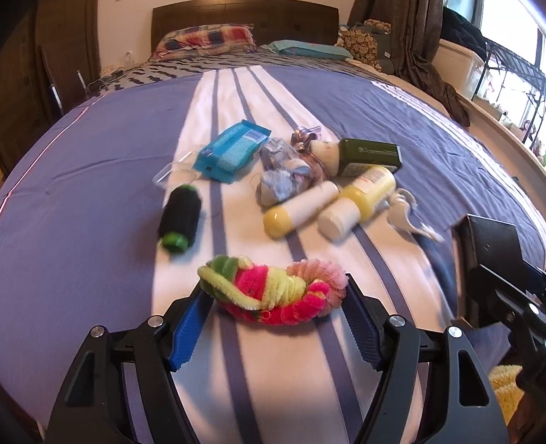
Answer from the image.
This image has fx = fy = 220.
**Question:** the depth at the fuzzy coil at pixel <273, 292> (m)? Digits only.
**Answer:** 0.094

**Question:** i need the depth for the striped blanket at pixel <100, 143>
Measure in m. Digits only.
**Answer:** 0.250

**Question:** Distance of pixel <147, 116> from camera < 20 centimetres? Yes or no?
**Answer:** no

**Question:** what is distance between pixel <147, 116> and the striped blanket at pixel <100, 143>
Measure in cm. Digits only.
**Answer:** 10.2

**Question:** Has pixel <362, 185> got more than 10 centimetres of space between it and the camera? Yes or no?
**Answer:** yes

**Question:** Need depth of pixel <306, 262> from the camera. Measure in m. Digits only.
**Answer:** 0.112

